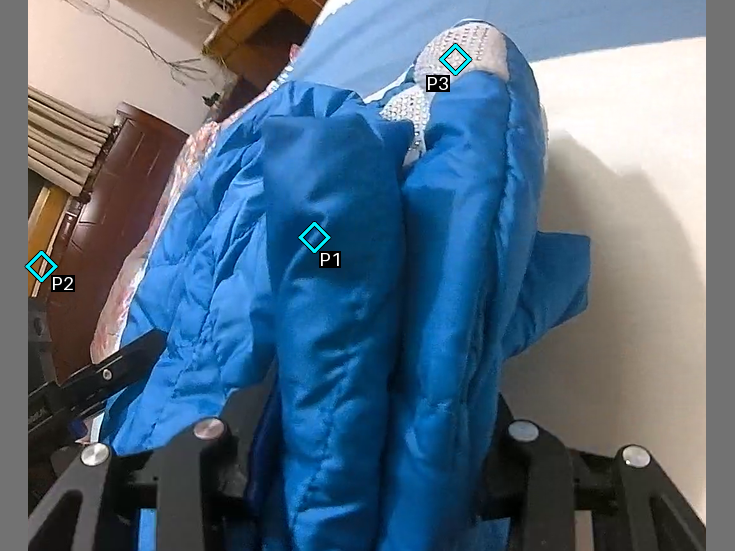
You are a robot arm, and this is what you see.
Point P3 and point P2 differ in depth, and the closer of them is point P3.
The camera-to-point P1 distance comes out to 7.9 cm.
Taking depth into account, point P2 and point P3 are 269.9 cm apart.
